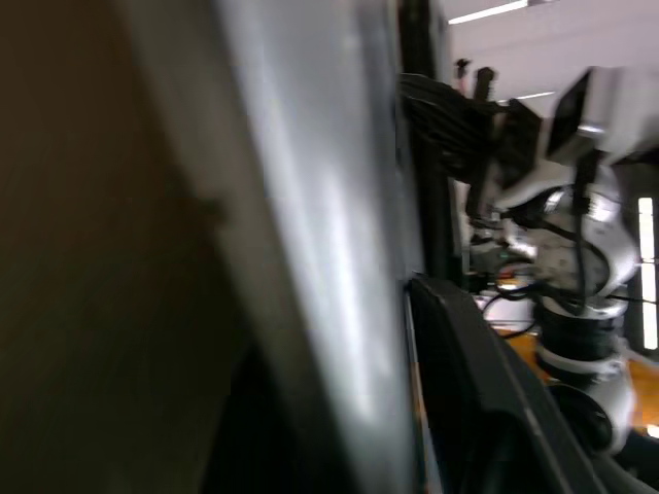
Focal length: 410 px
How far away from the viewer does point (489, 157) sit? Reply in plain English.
Roughly 10.5 inches.
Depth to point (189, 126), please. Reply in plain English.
3.1 inches.
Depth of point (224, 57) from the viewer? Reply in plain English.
Close to 2.9 inches.
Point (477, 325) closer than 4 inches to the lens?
Yes
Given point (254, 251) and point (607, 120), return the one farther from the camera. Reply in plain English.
Point (607, 120), by depth.
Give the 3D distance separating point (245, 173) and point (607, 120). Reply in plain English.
Somewhere around 7.9 inches.
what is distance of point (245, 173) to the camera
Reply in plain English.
3.0 inches, roughly.
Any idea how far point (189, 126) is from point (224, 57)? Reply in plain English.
Straight line: 0.6 inches.
